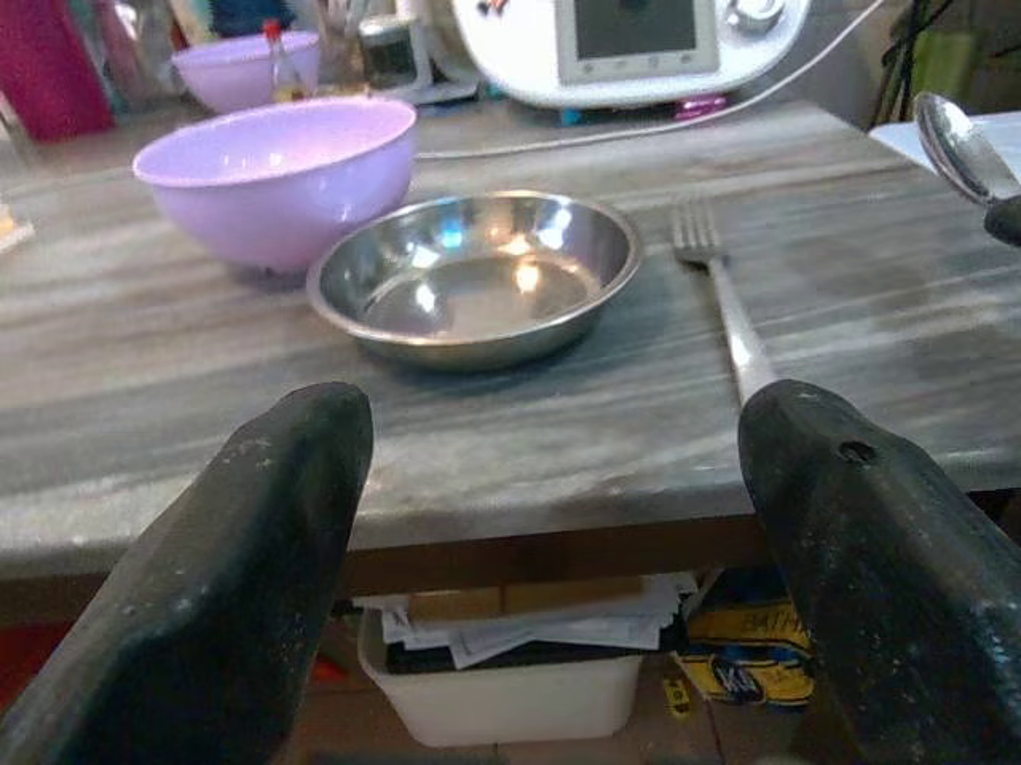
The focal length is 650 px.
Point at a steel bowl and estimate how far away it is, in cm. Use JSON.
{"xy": [473, 274], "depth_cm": 29.6}
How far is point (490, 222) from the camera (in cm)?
30.6
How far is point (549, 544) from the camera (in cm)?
20.4
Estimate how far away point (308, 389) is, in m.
0.092
